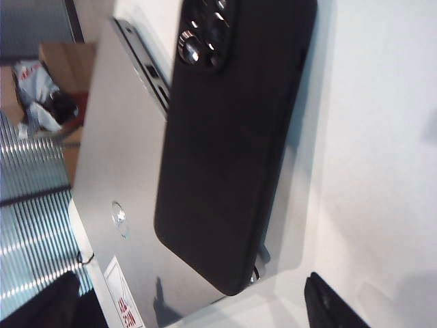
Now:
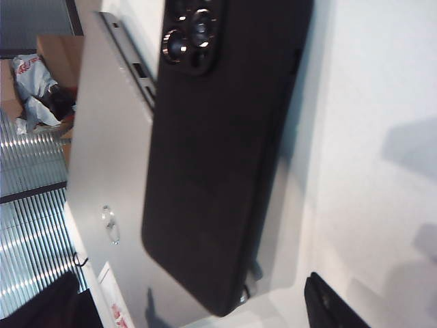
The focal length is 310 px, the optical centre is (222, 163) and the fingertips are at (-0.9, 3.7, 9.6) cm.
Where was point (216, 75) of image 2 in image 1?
[228, 73]
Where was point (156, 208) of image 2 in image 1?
[170, 198]
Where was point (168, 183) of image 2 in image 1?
[182, 173]
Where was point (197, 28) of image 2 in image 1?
[211, 31]
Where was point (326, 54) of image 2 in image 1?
[329, 53]
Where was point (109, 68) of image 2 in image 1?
[123, 70]
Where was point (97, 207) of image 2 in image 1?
[107, 203]
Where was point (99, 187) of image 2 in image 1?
[109, 184]
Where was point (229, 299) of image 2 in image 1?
[241, 277]
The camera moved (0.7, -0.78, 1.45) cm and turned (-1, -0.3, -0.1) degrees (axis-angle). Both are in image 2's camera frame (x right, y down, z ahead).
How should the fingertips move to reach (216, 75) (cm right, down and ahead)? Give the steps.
Same point in image 1: (228, 73)
Lens distortion: small
Corrected for the turn = (228, 73) rotated by (1, 0.3, 0.1) degrees = (230, 67)
Shift in x = 230 - 216 = 14 px
Pixels from centre = 230 - 222 = 8 px
Depth = (focal length * move right - pixels from centre * move ahead) / shift = (310 * 0.7 - 8 * 1.45) / 14 = (217 - 11.6) / 14 = 205.4 / 14 = 14.7 cm
Right of the camera = (x - centre x) * depth / focal length = (216 - 222) * 14.7 / 310 = -0.3 cm
Down from the camera = (y - centre y) * depth / focal length = (75 - 163) * 14.7 / 310 = -4.2 cm
From the fingertips = (right, down, depth) - fingertips = (-0.3, -4.2, 14.7) - (-0.9, 3.7, 9.6) = (0.6, -7.9, 5.1) cm
Would closing now pinch that exact spot? no
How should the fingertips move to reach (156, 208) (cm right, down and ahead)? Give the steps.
Same point in image 1: (170, 198)
Lens distortion: small
Corrected for the turn = (170, 198) rotated by (1, 0.3, 0.1) degrees = (172, 192)
Shift in x = 172 - 156 = 16 px
Pixels from centre = 172 - 222 = -50 px
Depth = (focal length * move right - pixels from centre * move ahead) / shift = (310 * 0.7 - (-50) * 1.45) / 16 = (217 - (-72.5)) / 16 = 289.5 / 16 = 18.1 cm
Right of the camera = (x - centre x) * depth / focal length = (156 - 222) * 18.1 / 310 = -3.9 cm
Down from the camera = (y - centre y) * depth / focal length = (208 - 163) * 18.1 / 310 = 2.6 cm
From the fingertips = (right, down, depth) - fingertips = (-3.9, 2.6, 18.1) - (-0.9, 3.7, 9.6) = (-3.0, -1.1, 8.5) cm
Would closing now pinch that exact spot? no
